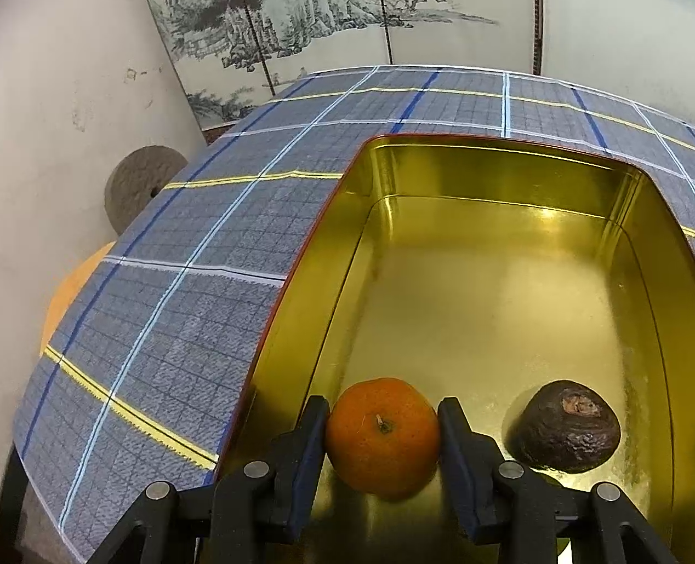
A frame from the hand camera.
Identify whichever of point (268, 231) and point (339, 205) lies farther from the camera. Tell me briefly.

Probably point (268, 231).

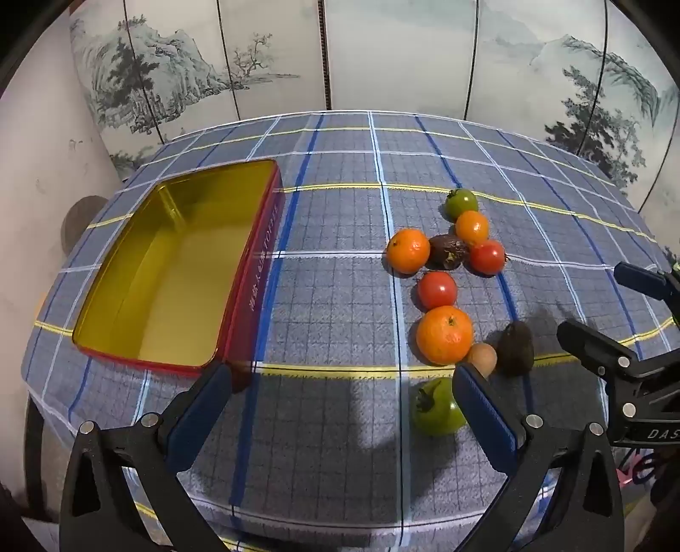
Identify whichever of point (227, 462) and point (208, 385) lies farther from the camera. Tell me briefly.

Probably point (227, 462).

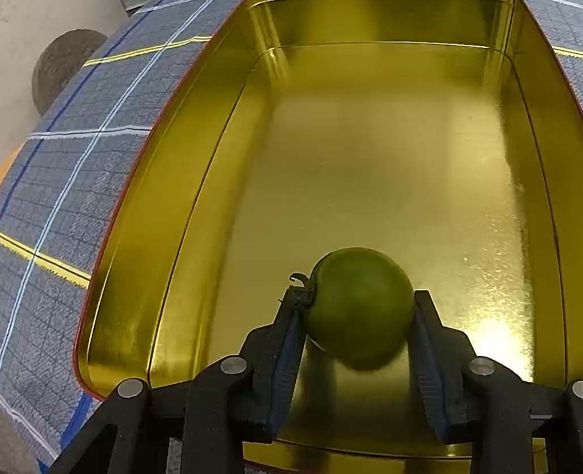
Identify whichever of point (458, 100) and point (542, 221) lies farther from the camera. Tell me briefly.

Probably point (458, 100).

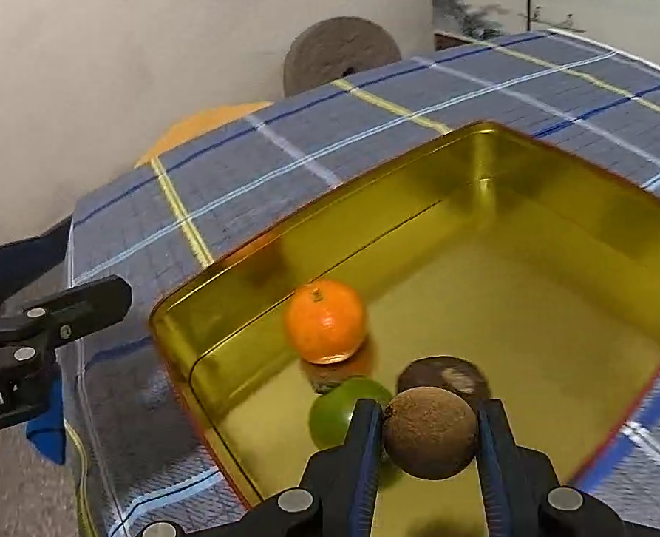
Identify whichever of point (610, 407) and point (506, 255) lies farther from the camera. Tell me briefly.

Probably point (506, 255).

